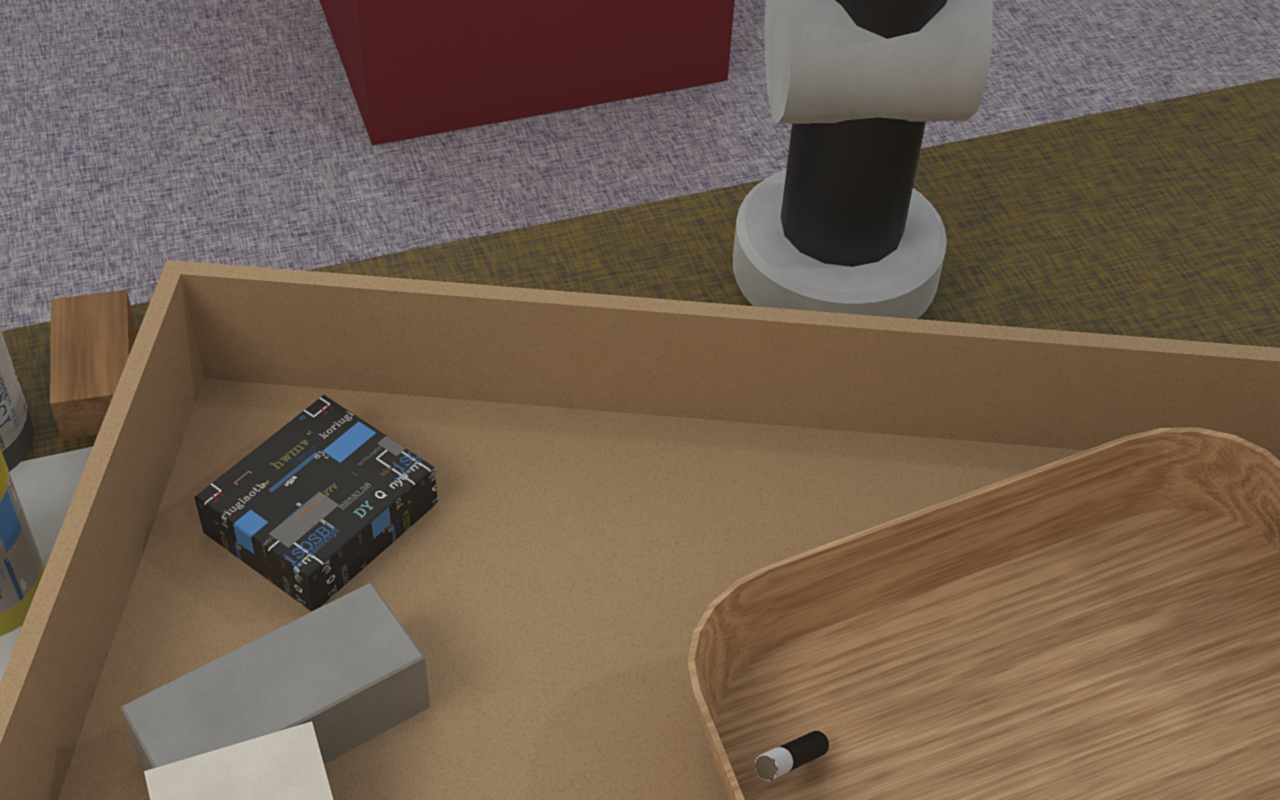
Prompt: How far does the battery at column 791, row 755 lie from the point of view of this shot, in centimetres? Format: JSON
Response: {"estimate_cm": 66.6}

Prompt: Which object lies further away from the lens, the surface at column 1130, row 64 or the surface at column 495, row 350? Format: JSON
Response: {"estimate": "surface at column 1130, row 64"}

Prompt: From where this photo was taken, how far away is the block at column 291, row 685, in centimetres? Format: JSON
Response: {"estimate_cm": 68.6}

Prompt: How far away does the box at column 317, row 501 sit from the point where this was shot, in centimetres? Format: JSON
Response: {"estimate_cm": 76.6}

